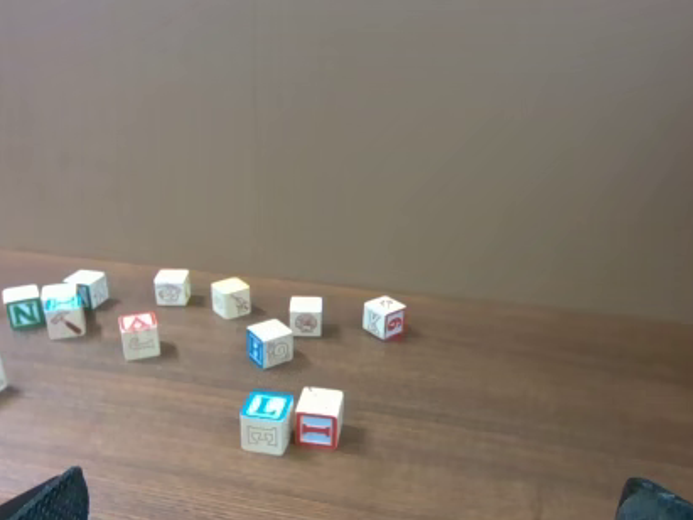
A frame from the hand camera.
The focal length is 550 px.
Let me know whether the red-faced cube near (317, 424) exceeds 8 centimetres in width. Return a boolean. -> false
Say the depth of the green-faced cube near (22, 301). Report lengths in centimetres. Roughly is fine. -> 51 centimetres
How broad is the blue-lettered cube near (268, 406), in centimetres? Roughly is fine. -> 4 centimetres
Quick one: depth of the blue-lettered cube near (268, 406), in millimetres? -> 379 millimetres
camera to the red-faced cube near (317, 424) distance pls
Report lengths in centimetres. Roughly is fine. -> 38 centimetres
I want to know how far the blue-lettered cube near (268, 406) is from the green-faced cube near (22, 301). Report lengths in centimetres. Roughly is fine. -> 29 centimetres
